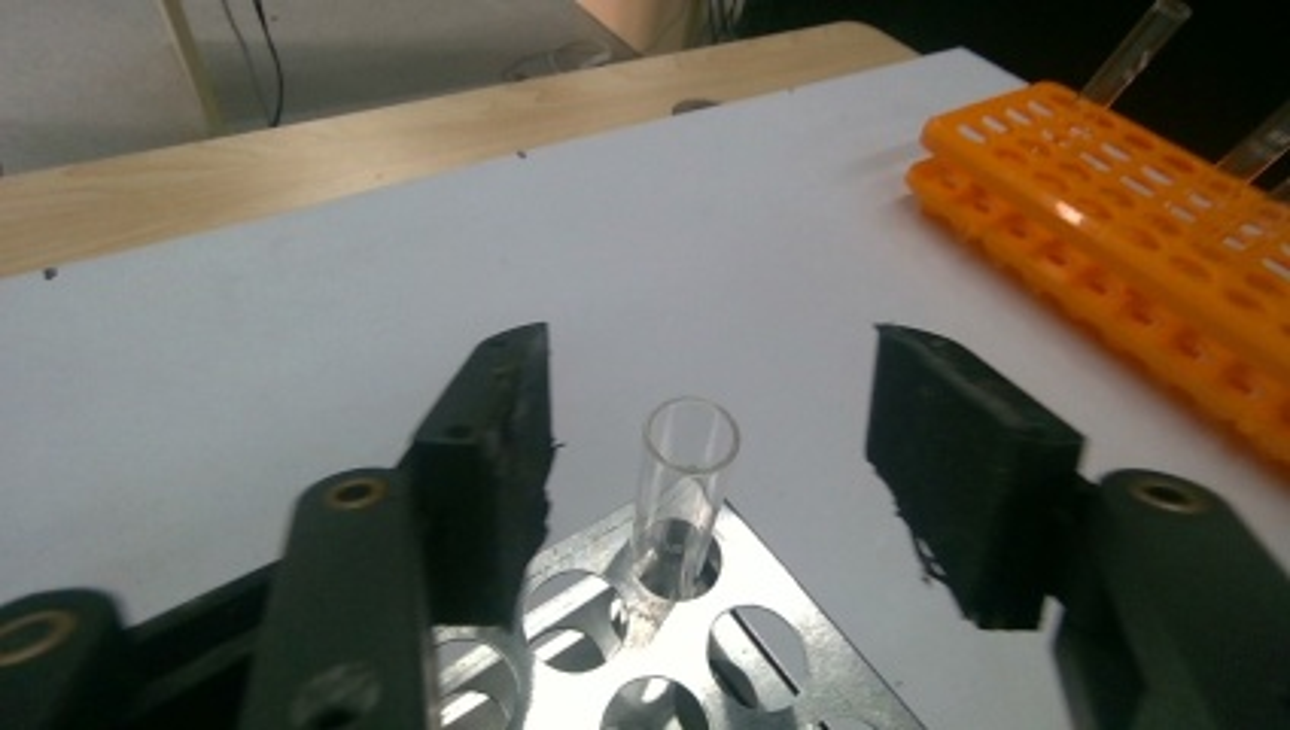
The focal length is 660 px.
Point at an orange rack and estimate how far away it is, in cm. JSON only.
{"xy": [1145, 238], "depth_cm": 28.7}
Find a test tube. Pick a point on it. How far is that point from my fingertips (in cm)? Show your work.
Where the fingertips would meet: pixel (703, 376), depth ≈ 11.2 cm
Test tube: pixel (692, 430), depth ≈ 10.6 cm
Ahead = object depth − fingertip depth = 10.6 − 11.2 = -0.6 cm
Right of the fingertips ≈ -0.2 cm
Down from the fingertips ≈ 0.9 cm
Distance = √(ahead² + right² + down²) = √((-0.6)² + (-0.2)² + 0.9²) = 1.1 cm
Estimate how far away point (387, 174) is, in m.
0.344
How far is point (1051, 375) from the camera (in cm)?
29.0
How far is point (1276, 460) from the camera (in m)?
0.273
